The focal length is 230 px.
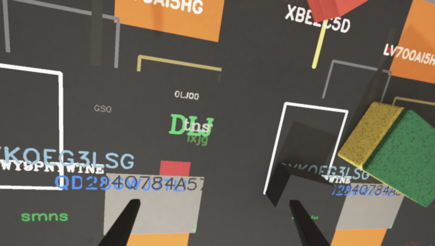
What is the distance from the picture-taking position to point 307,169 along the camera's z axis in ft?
0.722

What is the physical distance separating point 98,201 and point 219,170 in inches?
4.02

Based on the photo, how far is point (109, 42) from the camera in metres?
0.155

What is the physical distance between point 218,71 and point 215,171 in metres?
0.086

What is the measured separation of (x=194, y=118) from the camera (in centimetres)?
18.3

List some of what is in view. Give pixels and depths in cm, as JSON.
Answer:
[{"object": "sponge", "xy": [395, 150], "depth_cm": 18.9}, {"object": "block", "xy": [299, 189], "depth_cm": 19.6}]

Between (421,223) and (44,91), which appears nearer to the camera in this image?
(44,91)

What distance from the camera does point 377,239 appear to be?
270mm

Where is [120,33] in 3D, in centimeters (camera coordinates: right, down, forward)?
(-6.6, -6.2, 15.5)

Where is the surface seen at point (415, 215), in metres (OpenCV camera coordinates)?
(0.239, 0.112, 0.273)

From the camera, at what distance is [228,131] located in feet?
0.629

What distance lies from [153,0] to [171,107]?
0.075 metres

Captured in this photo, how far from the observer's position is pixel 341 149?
21.8cm

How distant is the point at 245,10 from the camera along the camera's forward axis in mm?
168

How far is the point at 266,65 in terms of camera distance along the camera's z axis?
183 millimetres

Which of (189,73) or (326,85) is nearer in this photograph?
(189,73)

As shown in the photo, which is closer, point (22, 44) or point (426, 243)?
point (22, 44)

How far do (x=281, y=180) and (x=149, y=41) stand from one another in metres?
0.156
